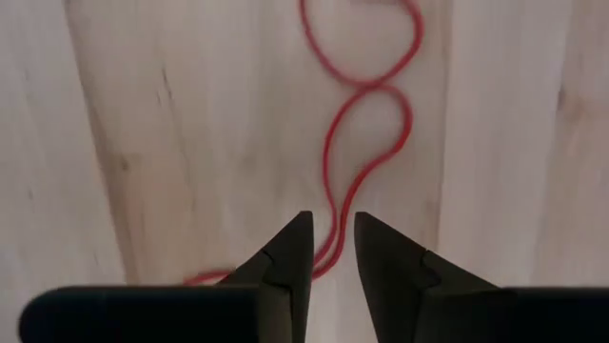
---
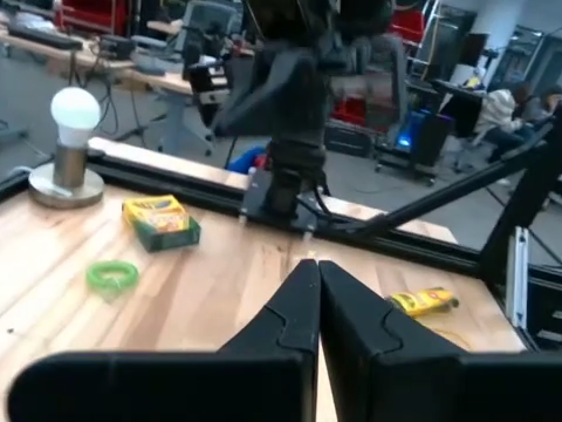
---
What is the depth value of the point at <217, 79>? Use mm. 315 millimetres
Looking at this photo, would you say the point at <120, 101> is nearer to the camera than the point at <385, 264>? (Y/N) N
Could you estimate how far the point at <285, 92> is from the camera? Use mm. 255 millimetres
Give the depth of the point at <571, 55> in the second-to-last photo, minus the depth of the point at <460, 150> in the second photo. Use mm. -3838 millimetres
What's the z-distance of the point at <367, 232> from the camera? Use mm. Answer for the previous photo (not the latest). 87 millimetres
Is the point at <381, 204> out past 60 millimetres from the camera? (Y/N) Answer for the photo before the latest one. Y
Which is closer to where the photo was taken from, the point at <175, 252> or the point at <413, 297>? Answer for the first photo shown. The point at <413, 297>
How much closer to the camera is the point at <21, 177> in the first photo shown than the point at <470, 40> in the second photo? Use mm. 3712 millimetres
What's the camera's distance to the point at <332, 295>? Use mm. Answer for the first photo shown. 139 millimetres
